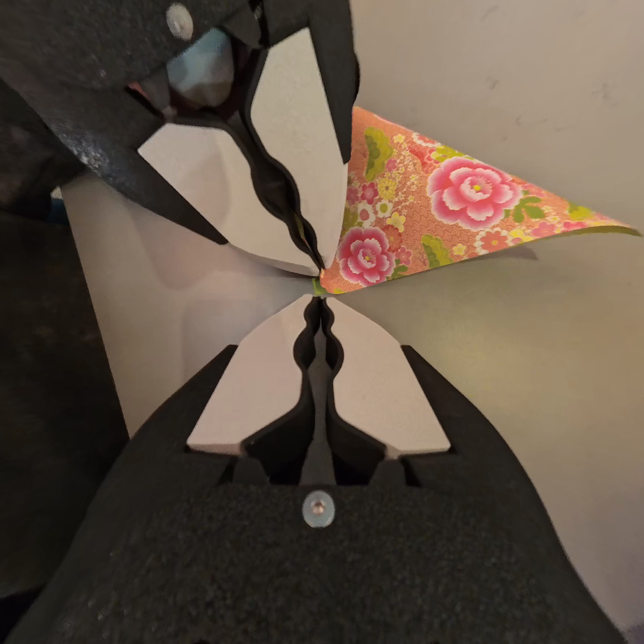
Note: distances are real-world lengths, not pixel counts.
- Say how far the point at column 622, row 512 is from the point at column 173, row 419. A rough figure will do.
- roughly 8 inches
- Say how far the point at column 222, row 347 is from the point at column 307, row 301. A rough figure will do.
- roughly 3 inches
- Say how far the point at column 403, row 190 is from the point at column 429, row 460. A rough figure will do.
- roughly 4 inches
